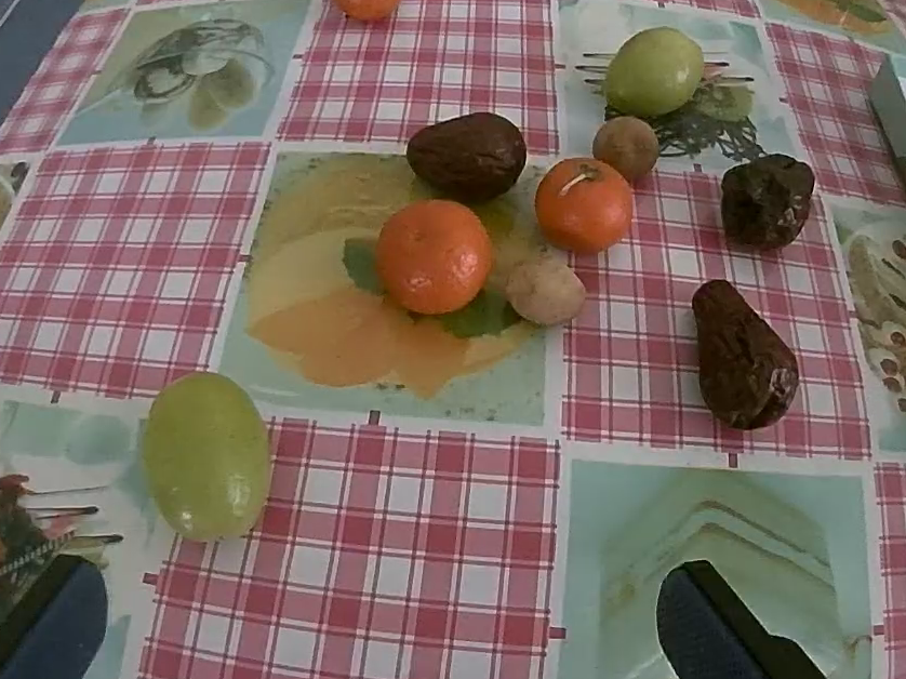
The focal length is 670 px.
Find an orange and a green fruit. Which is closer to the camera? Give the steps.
Orange: pixel (432, 247), depth: about 21.3 cm
Green fruit: pixel (204, 437), depth: about 18.7 cm
Depths: 18.7 < 21.3
Answer: green fruit
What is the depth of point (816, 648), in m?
0.17
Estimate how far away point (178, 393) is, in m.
0.19
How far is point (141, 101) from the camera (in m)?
0.30
